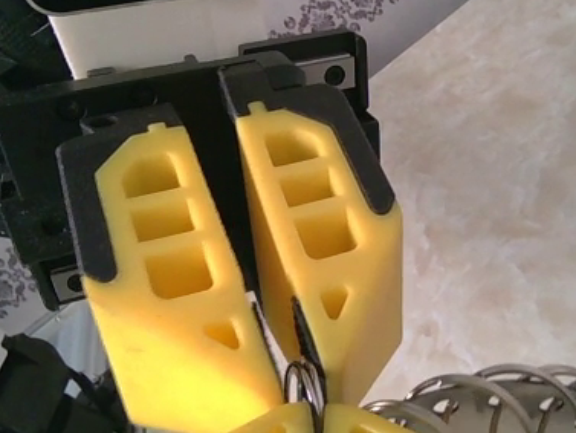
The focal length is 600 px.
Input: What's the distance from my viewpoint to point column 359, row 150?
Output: 12.6 centimetres
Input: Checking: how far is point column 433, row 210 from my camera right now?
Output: 49.8 centimetres
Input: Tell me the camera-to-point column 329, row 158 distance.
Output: 12.5 centimetres
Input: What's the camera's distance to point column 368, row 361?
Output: 10.6 centimetres
